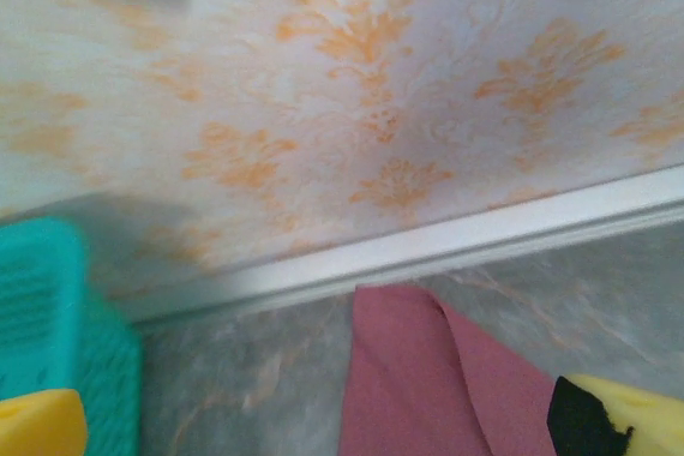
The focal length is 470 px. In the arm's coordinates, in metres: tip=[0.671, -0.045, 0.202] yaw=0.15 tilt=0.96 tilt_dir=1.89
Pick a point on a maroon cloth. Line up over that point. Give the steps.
Maroon cloth: at (447, 435)
Going straight down, the gripper lands at: (399, 447)
Error right in the image ≈ 0.024 m
Error up in the image ≈ 0.005 m
Image right, in the arm's axes = (cos(yaw), sin(yaw)) = (cos(0.15), sin(0.15)) = (0.989, 0.149)
Image up, in the arm's axes = (-sin(yaw), cos(yaw)) = (-0.149, 0.989)
Move = error right * image right + error up * image up = 0.024 * (0.989, 0.149) + 0.005 * (-0.149, 0.989) = (0.023, 0.009) m
Goal = tip + move = (0.671, -0.045) + (0.023, 0.009) = (0.694, -0.036) m
Length of the move = sqrt(0.023^2 + 0.009^2) = 0.025 m
Lined up already (within 0.02 m)? 0.025 >= 0.02, so no
